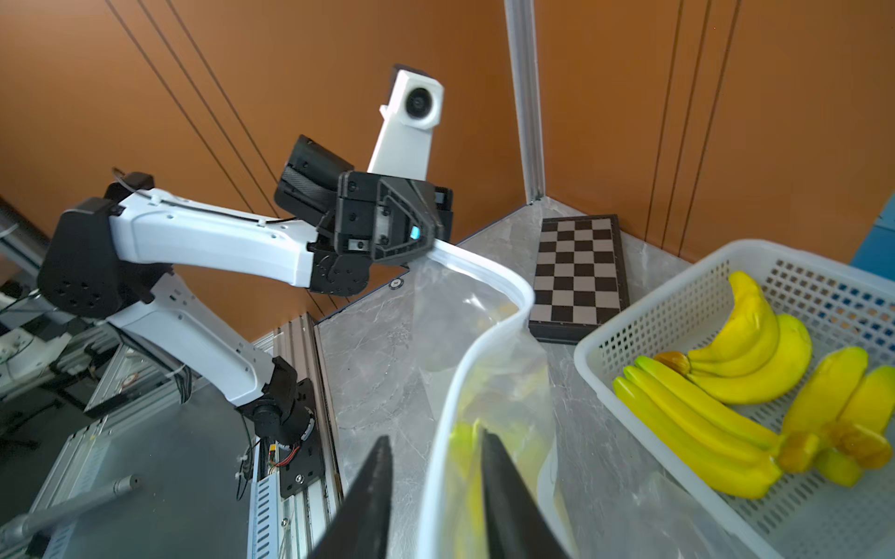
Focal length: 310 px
Question: Please report the distance between the lens and the white basket at column 629, row 319. Answer in inches. Roughly is fine. Leave out the unit.
Answer: 17

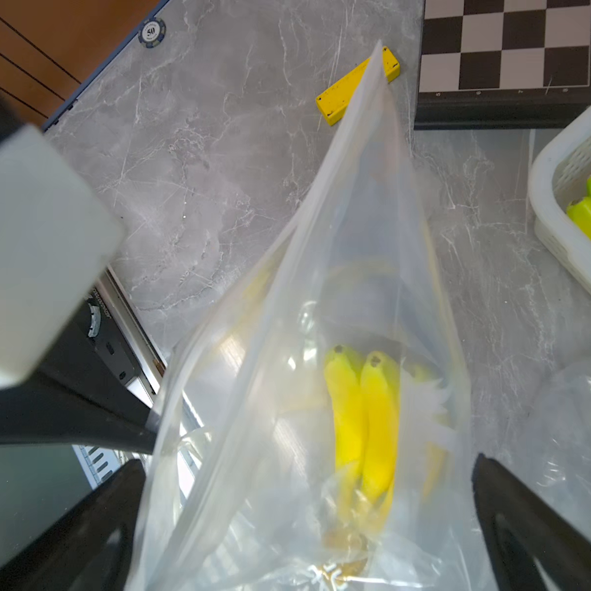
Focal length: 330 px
Question: Please report the distance between the lens and the yellow block at column 334, row 105. Answer in inches. Roughly is fine. Leave out the unit.
Answer: 14

